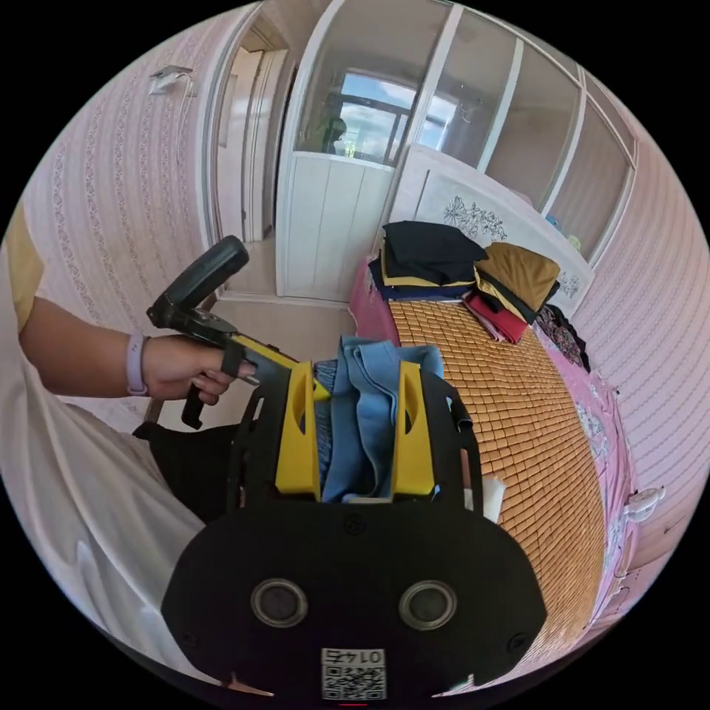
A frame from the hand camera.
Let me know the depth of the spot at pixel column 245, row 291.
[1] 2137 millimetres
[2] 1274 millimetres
[2] 1274 millimetres
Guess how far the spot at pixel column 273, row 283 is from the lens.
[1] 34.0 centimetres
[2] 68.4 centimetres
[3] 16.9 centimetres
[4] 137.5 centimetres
[4] 137.5 centimetres
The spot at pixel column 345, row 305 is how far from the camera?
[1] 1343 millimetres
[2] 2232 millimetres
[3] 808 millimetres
[1] 1343 millimetres
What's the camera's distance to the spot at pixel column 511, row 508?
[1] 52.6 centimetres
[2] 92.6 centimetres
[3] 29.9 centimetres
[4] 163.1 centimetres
[3] 29.9 centimetres
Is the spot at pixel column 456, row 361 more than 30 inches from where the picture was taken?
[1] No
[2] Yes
[1] No
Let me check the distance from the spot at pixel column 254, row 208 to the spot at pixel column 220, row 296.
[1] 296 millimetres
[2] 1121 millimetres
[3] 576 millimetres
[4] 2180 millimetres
[2] 1121 millimetres
